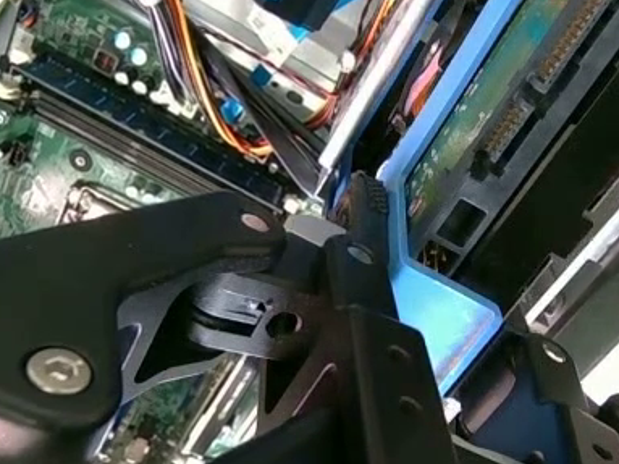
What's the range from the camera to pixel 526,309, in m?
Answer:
It's 0.193 m away.
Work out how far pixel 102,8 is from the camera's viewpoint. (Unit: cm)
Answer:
I'd estimate 31.9 cm.
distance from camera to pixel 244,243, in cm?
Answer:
The camera is 10.9 cm from pixel 244,243.
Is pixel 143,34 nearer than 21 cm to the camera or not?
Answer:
no
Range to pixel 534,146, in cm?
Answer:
Roughly 17.3 cm.
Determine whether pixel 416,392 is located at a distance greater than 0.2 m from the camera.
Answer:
no
